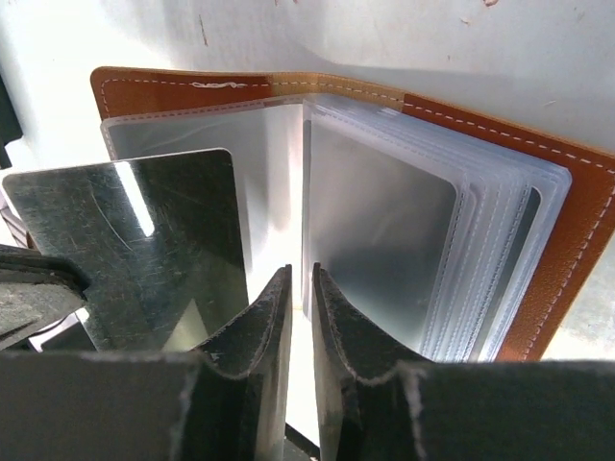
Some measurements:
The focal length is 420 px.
- the spot at pixel [25, 120] or the dark grey credit card located at [146, 239] nearer to camera
Tell me briefly.
- The dark grey credit card located at [146, 239], I think.
- Which sits closer to the camera, the spot at pixel [186, 233] or the spot at pixel [438, 207], in this frame? Tell me briefly.
- Looks like the spot at pixel [438, 207].
- Taking the spot at pixel [96, 171] as the closer one, how much farther is the spot at pixel [230, 247]? Tell me briefly.
- Roughly 3.1 cm.
- Guess how far the spot at pixel [492, 228] is from the lens. Tell me briefly.
- Its depth is about 9.5 cm.
- Distance from the spot at pixel [186, 233] to the dark grey credit card located at [146, 239]? Tell me briefly.
- Estimated: 1.2 cm.
- Please verify whether the lens is less than 19 cm from the spot at pixel [457, 125].
- yes
